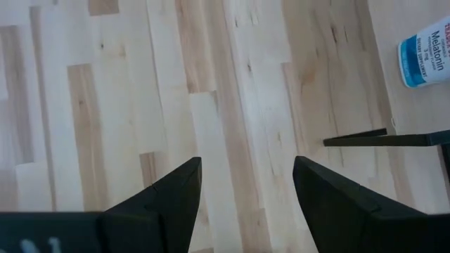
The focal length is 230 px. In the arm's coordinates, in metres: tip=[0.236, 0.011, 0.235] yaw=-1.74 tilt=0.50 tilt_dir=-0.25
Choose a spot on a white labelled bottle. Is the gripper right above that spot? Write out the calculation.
White labelled bottle: pixel (425, 52)
Spot straight below the gripper: (226, 161)
Offset right in the image ≈ 0.167 m
Offset up in the image ≈ 0.096 m
Image right, in the arm's axes = (cos(yaw), sin(yaw)) = (cos(-1.74), sin(-1.74)) = (-0.168, -0.986)
Image up, in the arm's axes = (-sin(yaw), cos(yaw)) = (0.986, -0.168)
Move = offset right × image right + offset up × image up = 0.167 × (-0.168, -0.986) + 0.096 × (0.986, -0.168) = (0.067, -0.181) m
Target = tip + move = (0.236, 0.011) + (0.067, -0.181) = (0.303, -0.170) m
Distance to move = √(0.067² + (-0.181)²) = 0.193 m
Lined up (within 0.02 m)? 0.193 ≥ 0.02, so no
